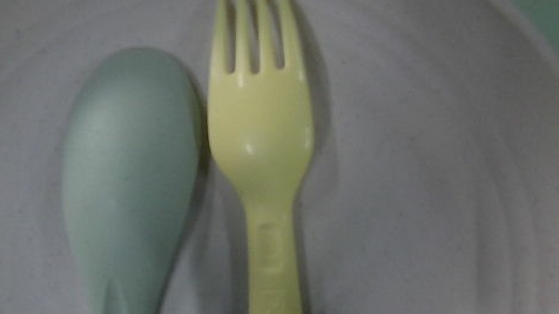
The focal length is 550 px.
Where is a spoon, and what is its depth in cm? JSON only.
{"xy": [133, 147], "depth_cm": 13.5}
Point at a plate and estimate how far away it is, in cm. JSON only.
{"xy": [456, 204], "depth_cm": 14.3}
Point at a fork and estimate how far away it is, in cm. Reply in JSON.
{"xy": [260, 126], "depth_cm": 14.3}
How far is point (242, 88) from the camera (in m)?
0.14
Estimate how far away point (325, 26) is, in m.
0.14
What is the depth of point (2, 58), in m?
0.14
